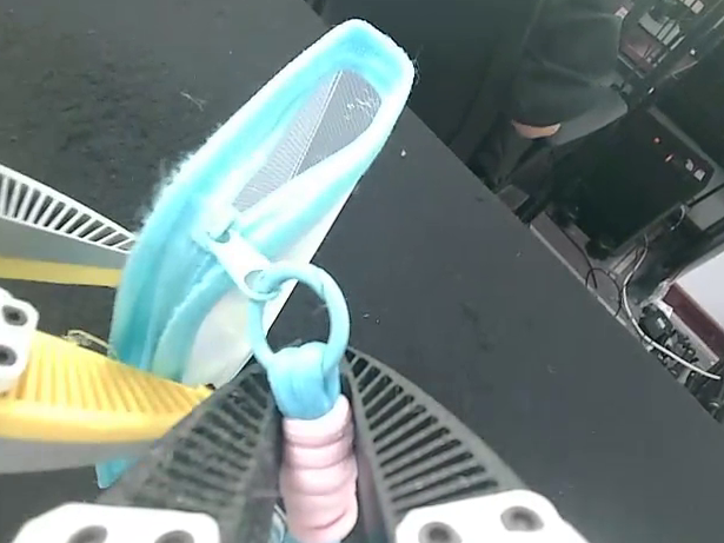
which one is more distant the spot at (107, 322) or the spot at (723, 97)
Reply in plain English.
=> Between the spot at (723, 97) and the spot at (107, 322), the one that lies farther from the camera is the spot at (723, 97).
Give the depth of the spot at (127, 68) relative to the camera. Reply in plain English.
=> The image puts the spot at (127, 68) at a depth of 40.8 cm.
How far does the camera sit from the spot at (33, 409)? Reply in plain English.
=> The image puts the spot at (33, 409) at a depth of 10.9 cm.
At what distance from the camera does the spot at (138, 344) appear? Reply in plain English.
=> In camera coordinates, the spot at (138, 344) has a depth of 14.6 cm.
Find the depth of the spot at (168, 467). Reply in plain English.
=> The spot at (168, 467) has a depth from the camera of 8.9 cm.
